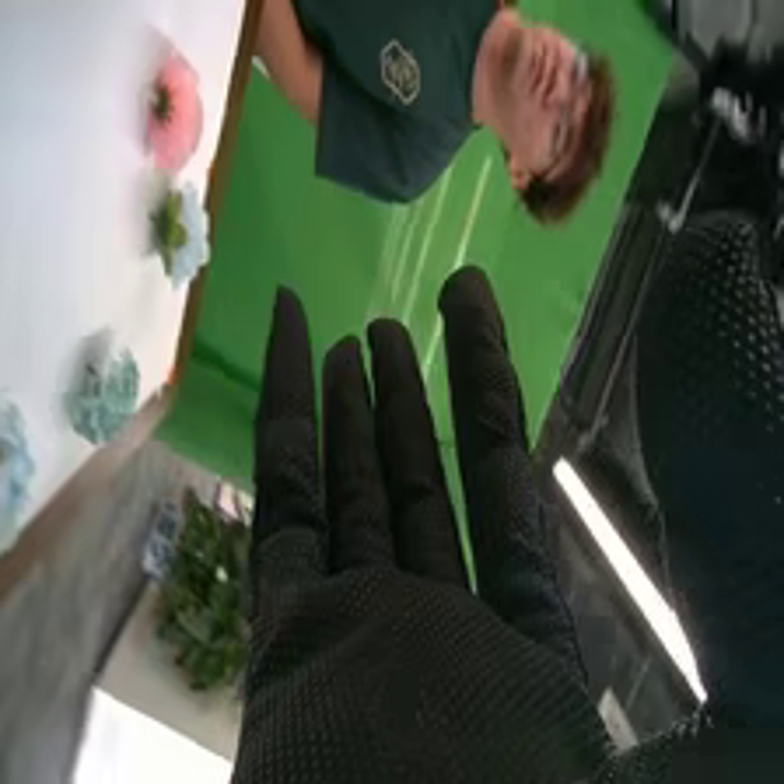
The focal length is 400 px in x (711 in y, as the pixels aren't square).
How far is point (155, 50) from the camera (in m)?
0.262
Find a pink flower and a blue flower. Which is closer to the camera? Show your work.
Pink flower: at (176, 103), depth ≈ 26.5 cm
Blue flower: at (19, 470), depth ≈ 20.3 cm
Compare the depths: 20.3 < 26.5
Answer: blue flower
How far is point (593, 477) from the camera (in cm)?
261.4
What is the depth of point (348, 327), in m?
1.428
